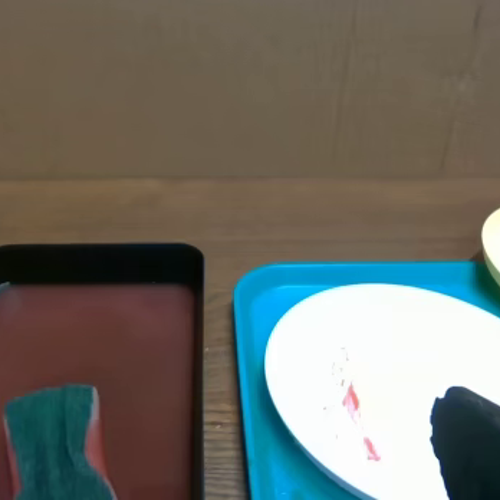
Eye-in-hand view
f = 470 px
### In a top-bottom mirrored copy of this photo, which side shows the tray at pixel x=17, y=272, right or left?
Left

### Which side of the sponge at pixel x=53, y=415 do I nudge, right or left, so it ends up closer to the middle of the image?
Left

### Does the left half of the photo contain more or less of the sponge than the right half?
More

